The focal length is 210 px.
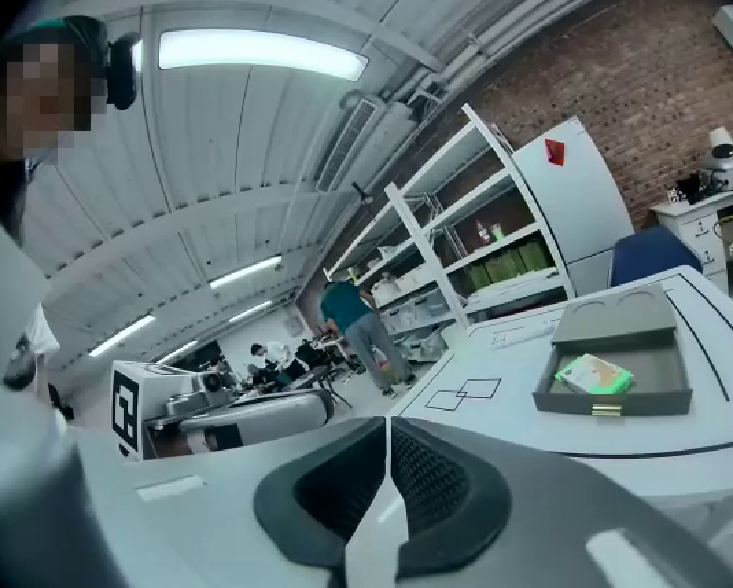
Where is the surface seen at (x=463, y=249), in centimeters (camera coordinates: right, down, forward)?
(109.6, -52.9, 220.8)

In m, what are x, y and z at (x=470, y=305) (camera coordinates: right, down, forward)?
(0.965, 0.099, 1.787)

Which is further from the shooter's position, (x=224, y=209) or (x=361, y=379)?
(x=361, y=379)

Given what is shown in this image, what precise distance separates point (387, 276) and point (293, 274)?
345.8cm

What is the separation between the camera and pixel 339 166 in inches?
87.20

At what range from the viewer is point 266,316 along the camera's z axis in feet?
17.630

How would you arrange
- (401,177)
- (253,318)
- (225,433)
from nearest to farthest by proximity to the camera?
(225,433) < (401,177) < (253,318)

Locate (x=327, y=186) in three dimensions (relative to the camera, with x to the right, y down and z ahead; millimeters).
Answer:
(-505, -1350, 2479)

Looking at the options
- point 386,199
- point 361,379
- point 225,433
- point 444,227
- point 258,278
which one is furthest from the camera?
point 258,278

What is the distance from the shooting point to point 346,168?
231.2 cm

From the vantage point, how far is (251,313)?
5.231 metres

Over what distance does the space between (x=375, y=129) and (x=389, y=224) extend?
1.102 metres

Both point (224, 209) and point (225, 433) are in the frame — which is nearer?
point (225, 433)

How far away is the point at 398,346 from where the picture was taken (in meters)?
2.708

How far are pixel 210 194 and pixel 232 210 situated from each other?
298mm

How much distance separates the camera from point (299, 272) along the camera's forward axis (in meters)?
5.414

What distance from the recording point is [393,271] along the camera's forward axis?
3152 millimetres

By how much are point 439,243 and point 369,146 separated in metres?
1.374

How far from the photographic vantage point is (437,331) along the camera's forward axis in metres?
2.140

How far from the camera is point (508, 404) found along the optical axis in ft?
1.001

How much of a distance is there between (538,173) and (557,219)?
1.078 feet

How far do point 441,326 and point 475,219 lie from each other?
1242 mm

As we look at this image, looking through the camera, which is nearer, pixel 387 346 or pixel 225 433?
pixel 225 433
